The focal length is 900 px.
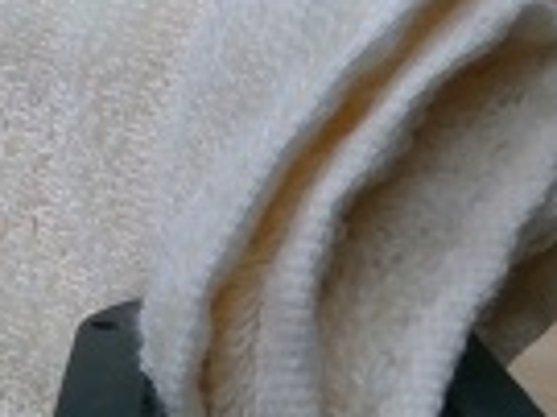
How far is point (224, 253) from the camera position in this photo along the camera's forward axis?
0.254 ft

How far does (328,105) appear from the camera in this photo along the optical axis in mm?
78

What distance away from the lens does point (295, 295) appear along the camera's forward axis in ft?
0.251

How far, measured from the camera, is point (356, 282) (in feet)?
0.268

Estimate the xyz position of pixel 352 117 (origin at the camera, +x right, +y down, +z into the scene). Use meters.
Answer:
(0.006, -0.008, 0.079)

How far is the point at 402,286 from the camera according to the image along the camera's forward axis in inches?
3.23

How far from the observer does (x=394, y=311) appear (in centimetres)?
8.1

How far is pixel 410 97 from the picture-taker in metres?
0.078

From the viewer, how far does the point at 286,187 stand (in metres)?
0.079

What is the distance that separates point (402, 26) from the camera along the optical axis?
79mm
